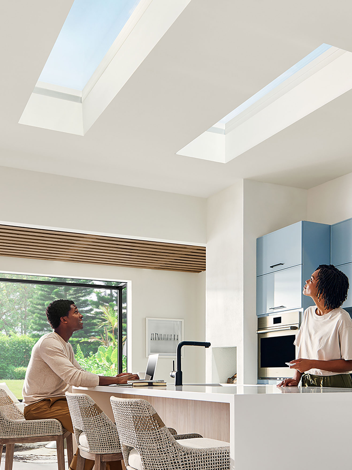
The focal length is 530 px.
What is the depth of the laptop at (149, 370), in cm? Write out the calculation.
Edge pixels: (156, 353), (132, 384)
True span ≈ 24.6 cm
Apparent span = √((156 − 132)² + (384 − 353)²) = 39 px
Distance = focal length × true span ÷ apparent span = 530 × 24.6 ÷ 39 = 334.3 cm
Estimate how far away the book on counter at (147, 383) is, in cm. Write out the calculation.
Edge pixels: (128, 384), (166, 383)
True span ≈ 21.5 cm
Apparent span = √((166 − 128)² + (384 − 383)²) = 38 px
Distance = focal length × true span ÷ apparent span = 530 × 21.5 ÷ 38 = 299.9 cm
